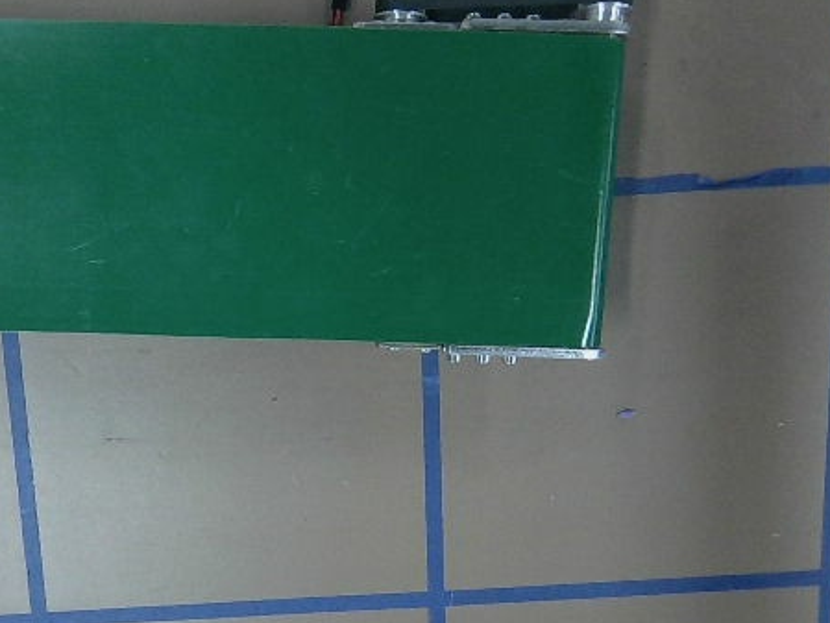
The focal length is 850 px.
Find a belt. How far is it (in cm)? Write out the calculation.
Location: (165, 172)
Edge pixels: (164, 24), (164, 333)
Apparent size = 333 - 24 = 309 px
True size ≈ 14.8 cm
Distance = focal length · true size / apparent size = 850 · 14.8 / 309 = 40.7 cm
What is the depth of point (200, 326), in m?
0.430
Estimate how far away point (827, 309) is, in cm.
50.1
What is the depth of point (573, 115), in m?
0.414
